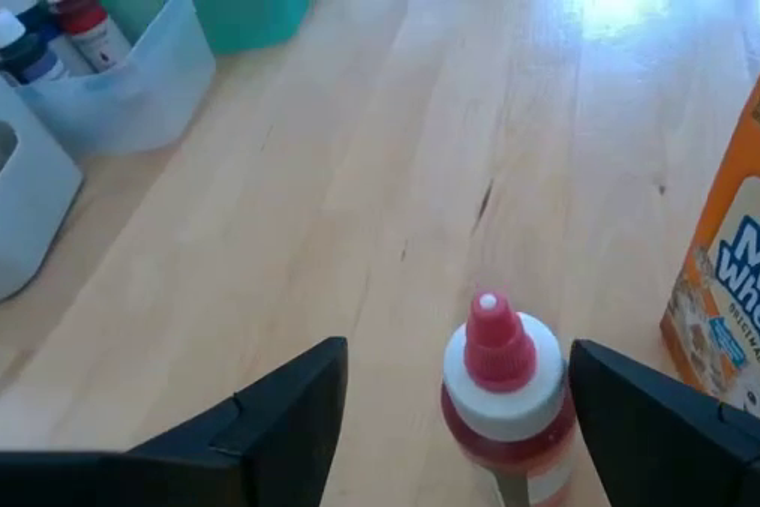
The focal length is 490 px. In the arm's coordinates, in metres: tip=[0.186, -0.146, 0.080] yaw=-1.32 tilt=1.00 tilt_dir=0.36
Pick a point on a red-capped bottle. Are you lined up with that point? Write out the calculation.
Red-capped bottle: at (507, 405)
Going straight down, the gripper lands at: (457, 359)
Gap right in the image ≈ 0.010 m
Gap up in the image ≈ -0.011 m
Image right, in the arm's axes = (cos(yaw), sin(yaw)) = (cos(-1.32), sin(-1.32)) = (0.248, -0.969)
Image up, in the arm's axes = (-sin(yaw), cos(yaw)) = (0.969, 0.248)
Move = gap right * image right + gap up * image up = 0.010 * (0.248, -0.969) + (-0.011) * (0.969, 0.248) = (-0.008, -0.012) m
New position = tip + move = (0.186, -0.146) + (-0.008, -0.012) = (0.178, -0.158) m
Distance to move = sqrt((-0.008)^2 + (-0.012)^2) = 0.014 m
Lined up (within 0.02 m)? 0.014 < 0.02, so yes
